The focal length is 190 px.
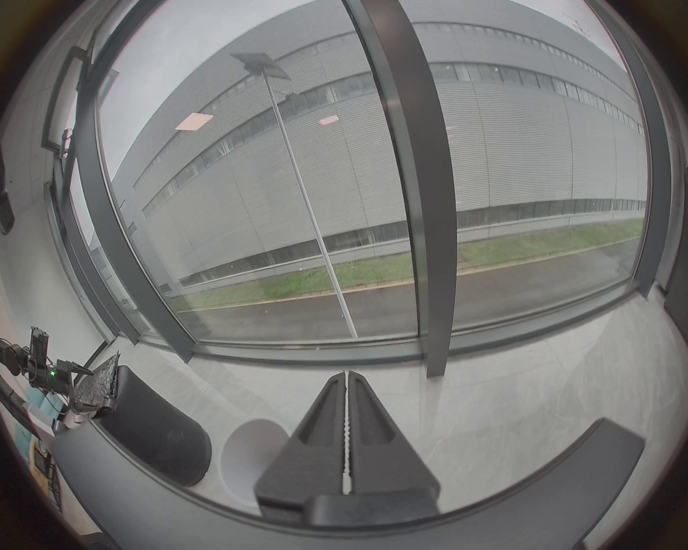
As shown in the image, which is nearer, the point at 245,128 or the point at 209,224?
the point at 245,128

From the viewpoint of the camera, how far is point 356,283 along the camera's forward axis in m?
0.617

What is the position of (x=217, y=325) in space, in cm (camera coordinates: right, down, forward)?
(-70.7, 27.6, 89.9)

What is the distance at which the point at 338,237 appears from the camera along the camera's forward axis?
1.788 ft

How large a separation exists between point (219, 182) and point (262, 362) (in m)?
0.814

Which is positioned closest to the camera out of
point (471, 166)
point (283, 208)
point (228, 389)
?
point (471, 166)

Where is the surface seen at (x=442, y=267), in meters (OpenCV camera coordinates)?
(0.203, -0.018, 0.358)

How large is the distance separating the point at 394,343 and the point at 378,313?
0.520ft

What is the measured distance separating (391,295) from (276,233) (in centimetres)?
43.2

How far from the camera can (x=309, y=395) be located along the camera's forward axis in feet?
2.129

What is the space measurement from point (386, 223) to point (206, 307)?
37.43 inches

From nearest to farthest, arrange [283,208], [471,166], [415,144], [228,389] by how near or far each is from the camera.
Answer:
[415,144] → [471,166] → [283,208] → [228,389]

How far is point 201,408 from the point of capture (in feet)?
2.135

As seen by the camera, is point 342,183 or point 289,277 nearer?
point 342,183

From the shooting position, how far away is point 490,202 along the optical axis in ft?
1.351

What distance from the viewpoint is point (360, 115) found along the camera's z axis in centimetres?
36.6

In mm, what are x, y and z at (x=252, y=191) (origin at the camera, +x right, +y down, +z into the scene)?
(-280, -259, 503)

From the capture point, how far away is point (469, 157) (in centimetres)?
36.4

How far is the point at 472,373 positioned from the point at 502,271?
1.214ft

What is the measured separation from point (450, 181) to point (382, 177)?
0.208 metres

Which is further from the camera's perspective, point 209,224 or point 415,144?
point 209,224

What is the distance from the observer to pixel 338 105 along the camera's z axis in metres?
0.358

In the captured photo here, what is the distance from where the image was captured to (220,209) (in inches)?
21.53
